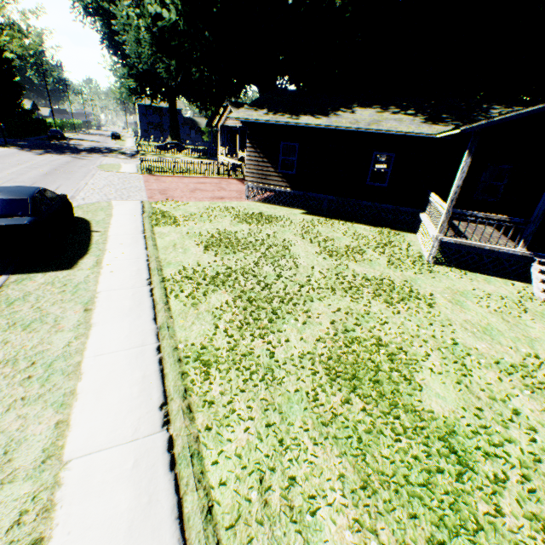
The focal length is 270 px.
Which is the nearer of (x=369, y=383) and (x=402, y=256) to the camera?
(x=369, y=383)

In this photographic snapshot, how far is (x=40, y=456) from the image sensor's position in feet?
10.5

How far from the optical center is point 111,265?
7.61 m

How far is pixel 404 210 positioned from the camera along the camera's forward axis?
14445 millimetres

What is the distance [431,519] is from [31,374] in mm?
5701

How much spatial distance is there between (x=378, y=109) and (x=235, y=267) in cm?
1257

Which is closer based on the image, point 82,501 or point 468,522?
point 82,501

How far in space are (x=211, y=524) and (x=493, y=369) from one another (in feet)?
18.6

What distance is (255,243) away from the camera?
10.5 m

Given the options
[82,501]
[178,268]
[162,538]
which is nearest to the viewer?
[162,538]

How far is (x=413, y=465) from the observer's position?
11.8 ft

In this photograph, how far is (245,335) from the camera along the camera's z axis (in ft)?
18.5

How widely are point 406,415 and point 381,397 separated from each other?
42 centimetres

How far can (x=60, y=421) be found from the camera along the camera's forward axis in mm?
3570

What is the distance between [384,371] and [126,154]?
4011 cm

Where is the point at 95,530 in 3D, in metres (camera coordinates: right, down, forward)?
(-1.72, 2.52, 2.66)

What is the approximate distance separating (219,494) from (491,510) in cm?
320

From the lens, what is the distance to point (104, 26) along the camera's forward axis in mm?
35531

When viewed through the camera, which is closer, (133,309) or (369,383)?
(369,383)

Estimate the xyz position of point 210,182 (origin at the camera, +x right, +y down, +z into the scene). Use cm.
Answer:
(-501, -729, 2211)

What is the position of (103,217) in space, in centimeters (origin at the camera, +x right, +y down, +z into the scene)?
(-700, -227, 1128)

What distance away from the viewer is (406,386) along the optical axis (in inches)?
187

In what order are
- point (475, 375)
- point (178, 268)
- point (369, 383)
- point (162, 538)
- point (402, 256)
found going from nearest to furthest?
point (162, 538) → point (369, 383) → point (475, 375) → point (178, 268) → point (402, 256)
